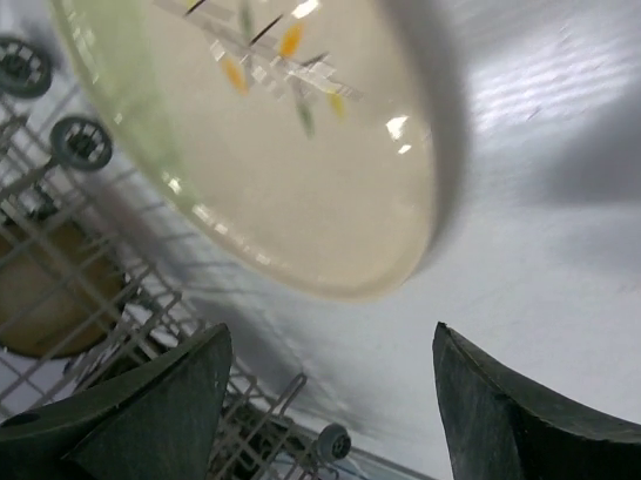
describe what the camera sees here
A glossy cream and green plate with a leaf pattern lies on a shiny pale metallic surface beside a wheeled wire rack holding a brownish round dish, with two dark gripper fingers at the bottom.
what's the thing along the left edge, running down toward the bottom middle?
It's a wire dishwasher rack with small wheels.
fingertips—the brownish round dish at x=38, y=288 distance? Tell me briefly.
The distance from the fingertips to the brownish round dish at x=38, y=288 is 33 cm.
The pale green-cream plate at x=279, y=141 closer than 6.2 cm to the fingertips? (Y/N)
N
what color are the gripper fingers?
dark grey, almost black
